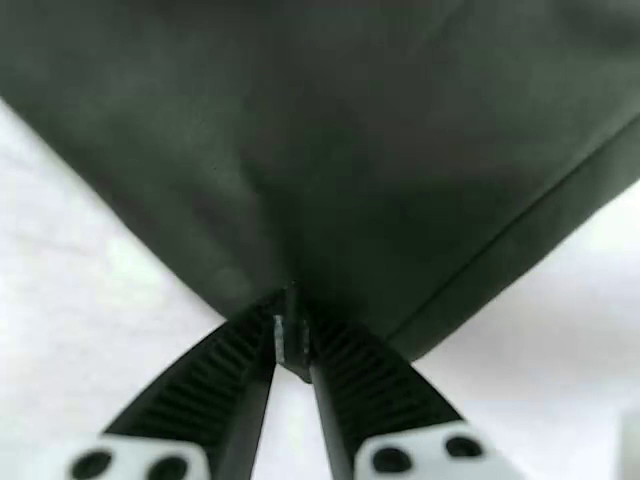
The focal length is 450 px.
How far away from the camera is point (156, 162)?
128 mm

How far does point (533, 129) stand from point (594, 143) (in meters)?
0.017

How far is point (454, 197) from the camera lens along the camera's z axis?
12.6 cm

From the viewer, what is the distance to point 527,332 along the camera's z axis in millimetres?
134

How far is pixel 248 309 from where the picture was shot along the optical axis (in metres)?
0.119

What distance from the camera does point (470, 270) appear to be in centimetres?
13.0

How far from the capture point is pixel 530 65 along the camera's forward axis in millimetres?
116

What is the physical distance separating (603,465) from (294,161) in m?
0.136

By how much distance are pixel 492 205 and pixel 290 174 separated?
0.057 metres

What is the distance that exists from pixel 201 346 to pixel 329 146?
6.2 centimetres

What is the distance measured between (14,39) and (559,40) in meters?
0.143

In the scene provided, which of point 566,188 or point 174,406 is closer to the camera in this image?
point 174,406

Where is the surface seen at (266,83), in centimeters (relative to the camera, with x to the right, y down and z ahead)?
(-1.4, -4.2, 12.0)

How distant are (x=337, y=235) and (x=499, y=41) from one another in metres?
0.065

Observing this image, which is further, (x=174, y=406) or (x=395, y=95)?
(x=395, y=95)

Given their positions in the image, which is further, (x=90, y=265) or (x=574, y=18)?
(x=90, y=265)

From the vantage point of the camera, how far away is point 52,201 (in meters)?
0.136

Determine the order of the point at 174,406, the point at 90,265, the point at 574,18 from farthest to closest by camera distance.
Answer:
the point at 90,265, the point at 574,18, the point at 174,406

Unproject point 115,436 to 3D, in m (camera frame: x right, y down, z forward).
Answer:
(-0.035, 0.034, 0.078)

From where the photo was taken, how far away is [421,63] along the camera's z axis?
0.117 meters

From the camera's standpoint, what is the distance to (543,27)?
0.372 ft

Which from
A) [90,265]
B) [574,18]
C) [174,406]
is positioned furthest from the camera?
[90,265]

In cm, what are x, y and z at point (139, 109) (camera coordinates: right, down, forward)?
(-4.9, -3.6, 12.4)
